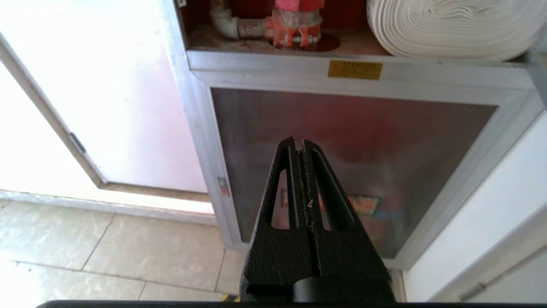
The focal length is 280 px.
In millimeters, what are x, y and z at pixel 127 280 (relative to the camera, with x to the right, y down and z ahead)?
(-607, 521, 1136)

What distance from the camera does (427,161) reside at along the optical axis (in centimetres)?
62.9

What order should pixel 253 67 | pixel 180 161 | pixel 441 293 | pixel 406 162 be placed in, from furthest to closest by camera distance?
pixel 180 161
pixel 441 293
pixel 406 162
pixel 253 67

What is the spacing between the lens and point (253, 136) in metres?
0.639

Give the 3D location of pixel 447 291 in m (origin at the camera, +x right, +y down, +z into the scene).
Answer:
(0.478, 0.380, 0.758)

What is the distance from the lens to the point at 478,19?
1.471 ft

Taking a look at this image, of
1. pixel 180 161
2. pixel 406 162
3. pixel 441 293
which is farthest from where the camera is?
pixel 180 161

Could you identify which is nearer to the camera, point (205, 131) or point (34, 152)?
point (205, 131)

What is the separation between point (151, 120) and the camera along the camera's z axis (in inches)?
37.11

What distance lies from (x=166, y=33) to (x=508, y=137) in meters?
0.684

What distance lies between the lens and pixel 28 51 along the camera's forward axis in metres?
0.816

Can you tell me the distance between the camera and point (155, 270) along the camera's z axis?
116.4 centimetres

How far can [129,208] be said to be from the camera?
4.301ft

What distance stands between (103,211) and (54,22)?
3.032 feet

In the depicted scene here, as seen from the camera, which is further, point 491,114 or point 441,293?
point 441,293

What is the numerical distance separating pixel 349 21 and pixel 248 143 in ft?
1.143

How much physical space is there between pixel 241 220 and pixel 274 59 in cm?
57.8

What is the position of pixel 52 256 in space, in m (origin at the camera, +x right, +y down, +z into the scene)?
(-0.972, 0.450, 1.206)

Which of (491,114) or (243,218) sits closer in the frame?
(491,114)

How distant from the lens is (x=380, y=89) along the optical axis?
51.1cm

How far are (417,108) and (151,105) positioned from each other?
2.524 ft

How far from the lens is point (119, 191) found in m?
1.238

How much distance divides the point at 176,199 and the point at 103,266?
1.352 feet
